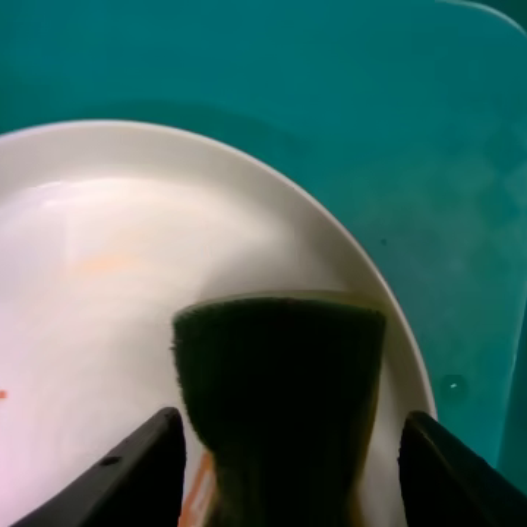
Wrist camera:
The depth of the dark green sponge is 142 millimeters.
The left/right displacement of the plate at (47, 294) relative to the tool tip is 77 millimeters left.
